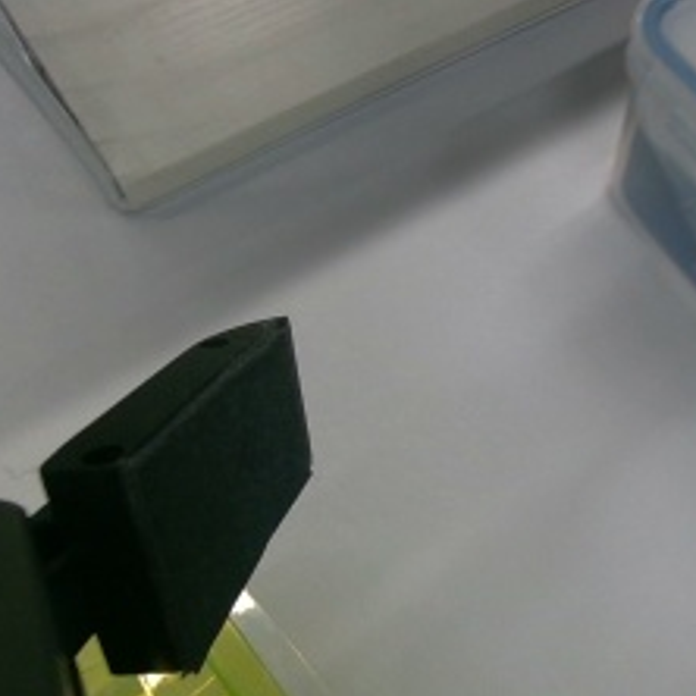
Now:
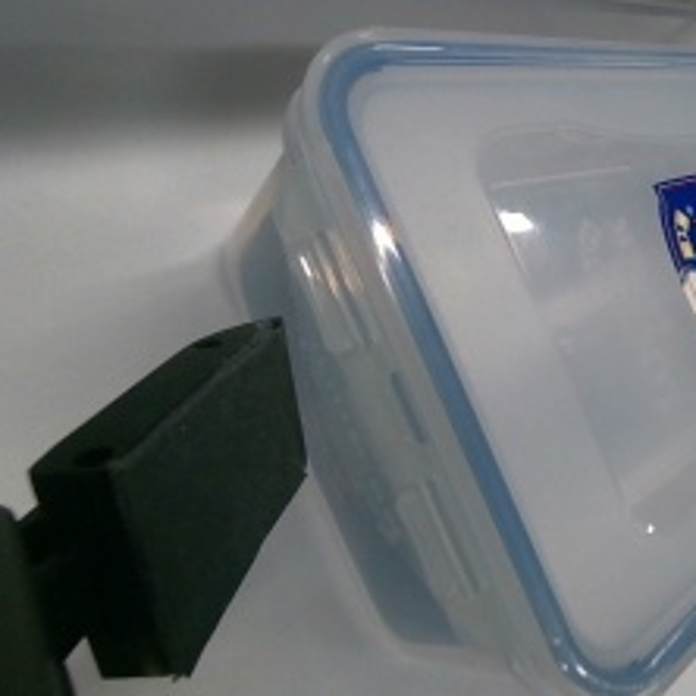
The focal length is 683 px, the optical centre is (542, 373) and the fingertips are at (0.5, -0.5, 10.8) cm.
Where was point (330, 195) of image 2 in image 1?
[670, 89]
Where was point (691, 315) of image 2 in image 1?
out of view
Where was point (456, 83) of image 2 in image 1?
out of view
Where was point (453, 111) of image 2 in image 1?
out of view
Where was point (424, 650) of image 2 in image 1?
out of view
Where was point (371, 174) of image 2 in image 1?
[692, 68]
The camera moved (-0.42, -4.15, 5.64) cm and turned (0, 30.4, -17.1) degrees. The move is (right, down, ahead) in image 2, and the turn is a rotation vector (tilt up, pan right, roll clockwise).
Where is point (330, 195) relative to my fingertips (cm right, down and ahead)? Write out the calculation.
Same point in image 1: (670, 89)
Lens distortion: small
Without the rotation = (670, 89) rotated by (0, -30.4, 17.1) degrees = (384, 81)
Parallax in y = 81 - 195 = -114 px
Pixels from centre = 81 - 373 = -292 px
Depth = (focal length · move down - pixels from centre · move ahead) / parallax = (683 · (-4.15) - (-292) · 5.64) / (-114) = (-2834.45 - (-1646.88)) / (-114) = -1187.57 / (-114) = 10.4 cm
Right of the camera = (x - centre x) · depth / focal length = (330 - 542) · 10.4 / 683 = -3.2 cm
Down from the camera = (y - centre y) · depth / focal length = (195 - 373) · 10.4 / 683 = -2.7 cm
From the fingertips = (right, down, depth) - fingertips = (-3.2, -2.7, 10.4) - (0.5, -0.5, 10.8) = (-3.7, -2.2, -0.4) cm
Between the fingers? no
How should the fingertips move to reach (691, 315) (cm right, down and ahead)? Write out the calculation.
Same point in image 1: out of view, so can't triangulate
Depth by eye ≈ 14.7 cm
Right of the camera = (x - centre x) · depth / focal length = (691 - 542) · 14.7 / 683 = 3.2 cm
Down from the camera = (y - centre y) · depth / focal length = (315 - 373) · 14.7 / 683 = -1.2 cm
From the fingertips = (right, down, depth) - fingertips = (3.2, -1.2, 14.7) - (0.5, -0.5, 10.8) = (2.7, -0.7, 3.9) cm
Between the fingers? no
